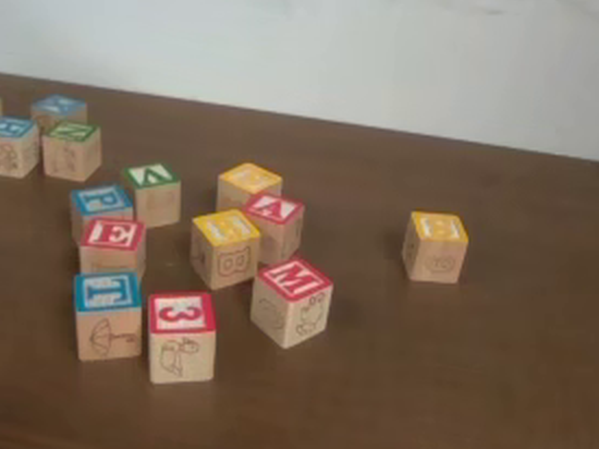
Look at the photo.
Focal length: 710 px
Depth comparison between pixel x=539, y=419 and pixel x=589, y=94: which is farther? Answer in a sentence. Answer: In terms of distance to the camera, between pixel x=539, y=419 and pixel x=589, y=94 the larger belongs to pixel x=589, y=94.
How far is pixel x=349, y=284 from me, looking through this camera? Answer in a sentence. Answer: The estimated depth of pixel x=349, y=284 from the camera is 425 mm.
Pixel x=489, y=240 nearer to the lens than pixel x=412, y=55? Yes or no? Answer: yes
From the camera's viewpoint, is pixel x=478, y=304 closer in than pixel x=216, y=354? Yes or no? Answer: no
